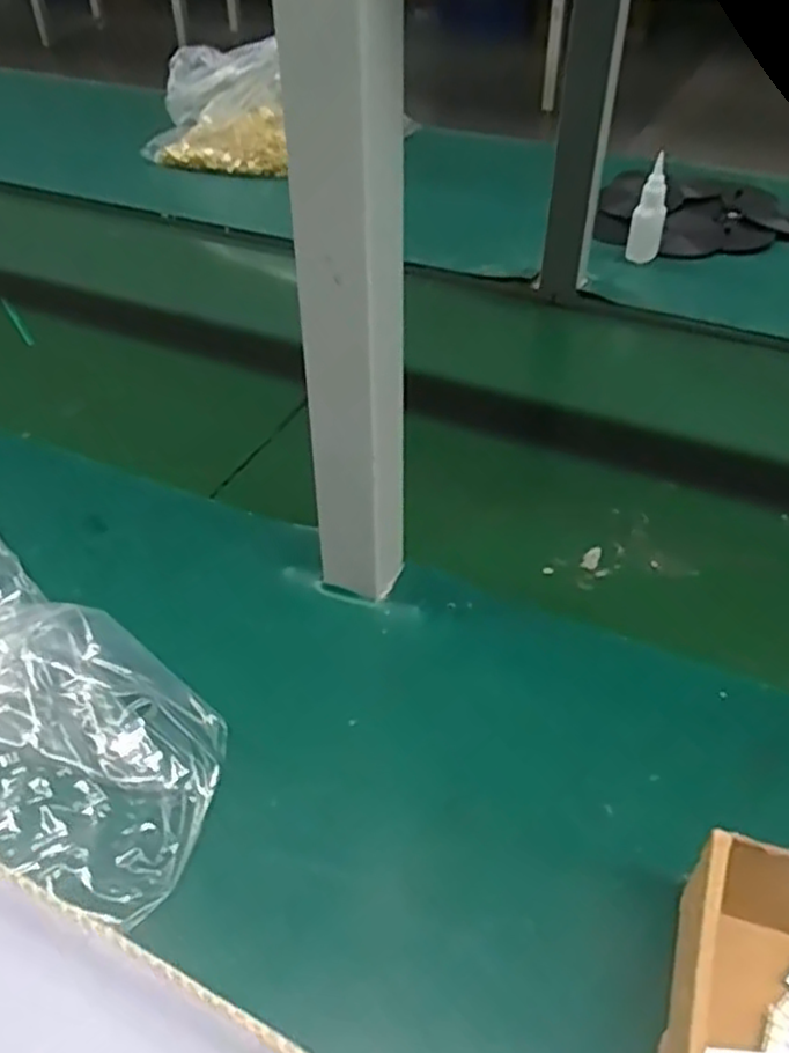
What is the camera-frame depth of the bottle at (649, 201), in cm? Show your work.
Opposite edges: (662, 150), (638, 265)
Real size parallel to the image plane ≈ 11.7 cm
Size in pixels = √((662 - 638)² + (265 - 150)²) = 117 px
Focal length ≈ 820 px
Distance from the camera = focal length × real size / size in pixels = 820 × 11.7 / 117 = 82.0 cm
